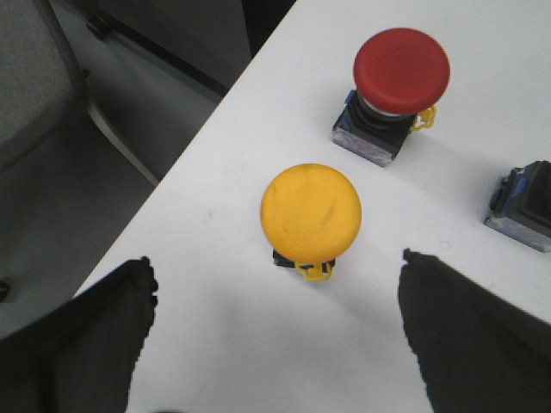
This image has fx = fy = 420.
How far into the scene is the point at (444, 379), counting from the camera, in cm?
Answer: 9.3 cm
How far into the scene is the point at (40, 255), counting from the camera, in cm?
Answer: 97.3 cm
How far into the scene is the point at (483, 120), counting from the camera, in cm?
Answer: 24.4 cm
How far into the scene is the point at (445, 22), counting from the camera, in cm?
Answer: 26.2 cm
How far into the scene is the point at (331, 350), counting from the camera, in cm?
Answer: 21.5 cm
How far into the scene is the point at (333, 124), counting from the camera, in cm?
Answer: 24.6 cm
